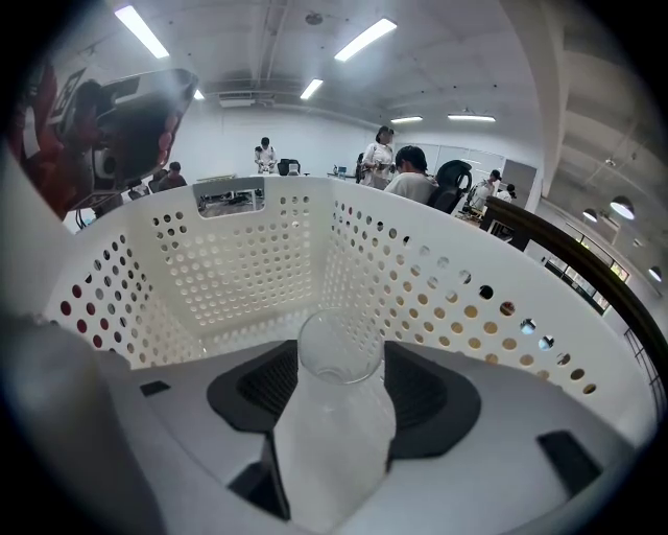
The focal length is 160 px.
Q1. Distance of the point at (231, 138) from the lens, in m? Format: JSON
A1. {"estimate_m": 3.369}

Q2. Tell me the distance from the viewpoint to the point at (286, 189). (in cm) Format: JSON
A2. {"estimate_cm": 19.0}

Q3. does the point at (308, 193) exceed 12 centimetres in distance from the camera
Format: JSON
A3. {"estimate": true}

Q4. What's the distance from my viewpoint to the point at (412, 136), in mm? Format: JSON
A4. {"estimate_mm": 4443}

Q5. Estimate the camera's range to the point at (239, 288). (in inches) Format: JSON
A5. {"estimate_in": 8.6}

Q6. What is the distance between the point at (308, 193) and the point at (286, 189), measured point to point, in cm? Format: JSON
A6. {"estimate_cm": 3.1}

